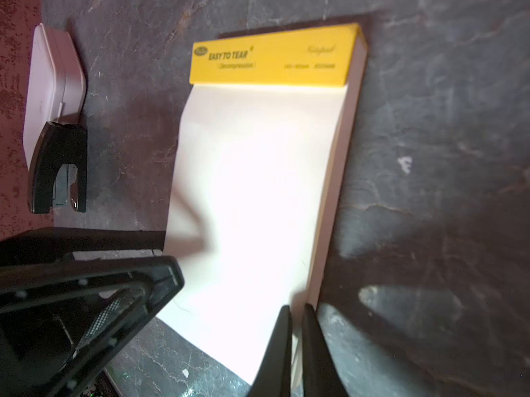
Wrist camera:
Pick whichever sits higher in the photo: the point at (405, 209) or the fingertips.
The point at (405, 209).
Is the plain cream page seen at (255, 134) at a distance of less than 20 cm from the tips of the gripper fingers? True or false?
True.
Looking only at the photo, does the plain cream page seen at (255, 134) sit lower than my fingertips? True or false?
False.
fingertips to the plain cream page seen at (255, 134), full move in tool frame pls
Left 1.7 cm, up 6.4 cm, forward 3.6 cm.
